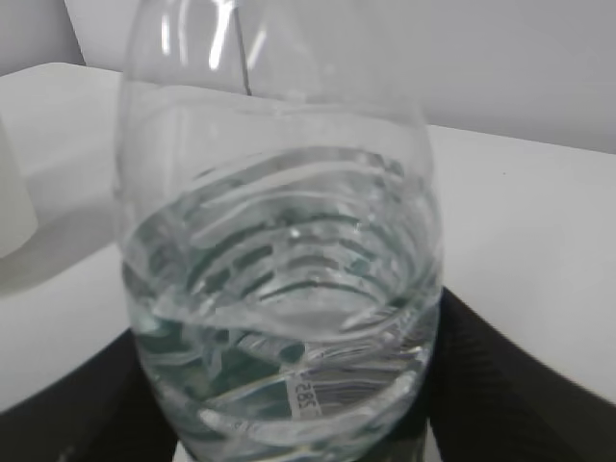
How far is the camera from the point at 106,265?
0.281 meters

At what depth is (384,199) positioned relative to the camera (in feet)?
0.995

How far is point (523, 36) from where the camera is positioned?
34.5cm

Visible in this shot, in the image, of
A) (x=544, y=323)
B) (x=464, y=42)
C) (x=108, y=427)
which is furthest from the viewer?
(x=464, y=42)

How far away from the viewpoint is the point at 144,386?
0.274 ft

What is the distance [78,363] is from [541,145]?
0.312 meters

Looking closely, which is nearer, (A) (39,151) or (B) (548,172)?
(B) (548,172)

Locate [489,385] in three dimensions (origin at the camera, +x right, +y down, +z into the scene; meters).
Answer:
(0.029, 0.028, 0.077)

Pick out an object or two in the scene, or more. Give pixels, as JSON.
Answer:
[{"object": "water", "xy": [278, 319]}]

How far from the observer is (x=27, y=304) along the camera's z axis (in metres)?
0.260

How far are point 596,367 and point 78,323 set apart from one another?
0.233 m

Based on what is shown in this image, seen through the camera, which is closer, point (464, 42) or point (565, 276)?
point (565, 276)

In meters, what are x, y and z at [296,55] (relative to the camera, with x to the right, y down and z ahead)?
(-0.012, -0.147, 0.442)

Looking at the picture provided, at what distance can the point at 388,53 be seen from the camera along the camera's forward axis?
0.420 metres

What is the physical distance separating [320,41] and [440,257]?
0.269 meters

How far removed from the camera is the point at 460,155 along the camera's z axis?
13.23 inches

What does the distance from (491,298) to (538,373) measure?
145mm

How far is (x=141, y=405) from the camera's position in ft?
0.268
